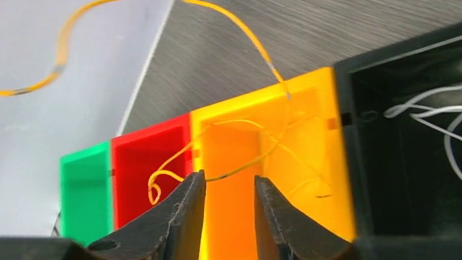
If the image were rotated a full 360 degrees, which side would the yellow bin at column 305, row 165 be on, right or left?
Right.
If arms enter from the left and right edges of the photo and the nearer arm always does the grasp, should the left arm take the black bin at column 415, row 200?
No.
